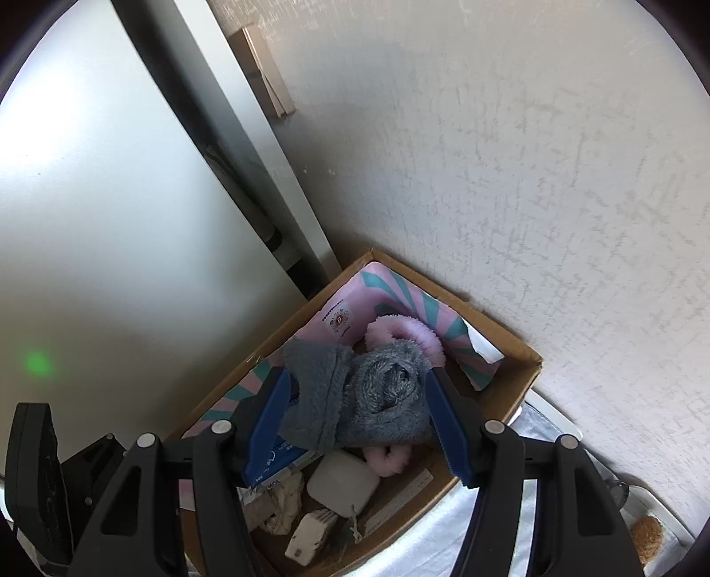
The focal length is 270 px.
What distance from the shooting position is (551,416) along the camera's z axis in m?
0.170

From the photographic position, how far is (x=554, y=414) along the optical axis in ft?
0.553

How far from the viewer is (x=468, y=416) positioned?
0.080m

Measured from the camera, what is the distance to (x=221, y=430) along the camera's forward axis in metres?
0.070

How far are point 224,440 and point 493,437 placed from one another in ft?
0.260

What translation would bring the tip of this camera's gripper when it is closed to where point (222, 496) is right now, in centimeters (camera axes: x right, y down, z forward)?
(-3.2, 0.9, -8.3)

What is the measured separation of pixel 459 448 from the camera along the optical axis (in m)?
0.071

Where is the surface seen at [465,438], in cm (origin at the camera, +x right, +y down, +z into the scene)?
(3.4, 4.2, 7.1)

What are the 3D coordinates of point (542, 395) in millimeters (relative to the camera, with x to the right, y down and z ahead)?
(164, 82, 185)

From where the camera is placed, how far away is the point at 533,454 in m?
0.061

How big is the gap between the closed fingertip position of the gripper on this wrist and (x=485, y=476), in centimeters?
8.1

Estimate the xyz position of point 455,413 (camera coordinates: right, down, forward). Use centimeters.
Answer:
(3.4, 3.8, 8.2)

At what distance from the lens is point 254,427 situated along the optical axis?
76mm

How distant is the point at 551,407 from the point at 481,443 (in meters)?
0.170

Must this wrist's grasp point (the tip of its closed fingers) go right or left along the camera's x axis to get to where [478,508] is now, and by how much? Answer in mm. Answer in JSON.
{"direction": "right", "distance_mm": 29}

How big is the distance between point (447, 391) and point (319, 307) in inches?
7.01

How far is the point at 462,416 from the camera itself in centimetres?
8.0

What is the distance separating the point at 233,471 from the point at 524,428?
0.222 metres

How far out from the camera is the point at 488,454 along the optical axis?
64 mm

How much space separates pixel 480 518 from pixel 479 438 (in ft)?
0.105
